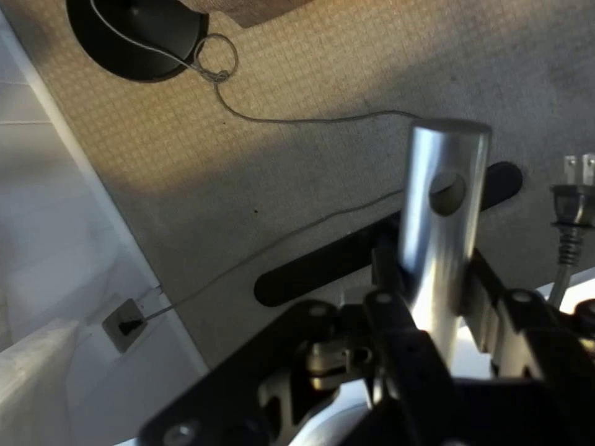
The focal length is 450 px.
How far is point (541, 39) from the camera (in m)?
0.930
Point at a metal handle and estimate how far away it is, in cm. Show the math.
Location: (450, 141)
Edge pixels: (399, 234), (474, 245)
Size in pixels = sqrt((474 - 399)**2 + (245 - 234)**2) = 76 px
Real size ~ 2.4 cm
Distance from the camera = focal length * real size / size in pixels = 450 * 2.4 / 76 = 14.2 cm
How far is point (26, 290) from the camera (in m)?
0.741
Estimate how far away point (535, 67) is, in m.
0.941
